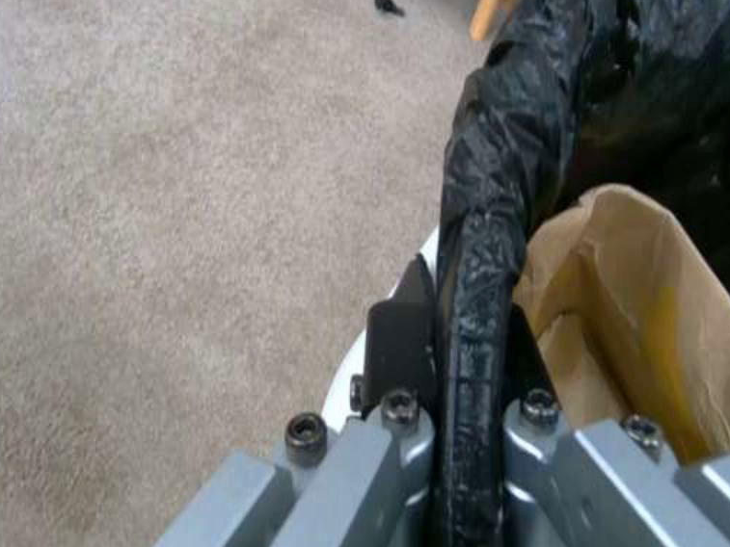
### Report the depth value at the spot at pixel [131, 2].
approximately 70.6 cm

### What's the range from the camera to the spot at pixel [160, 223]?
approximately 54.5 cm

### The crumpled brown paper bag seen at [676, 333] closer than 20 cm to the lens? Write 1 for yes and 0 for no.
1

### What's the z-distance of the spot at pixel [592, 221] from the camera?
approximately 15.3 cm

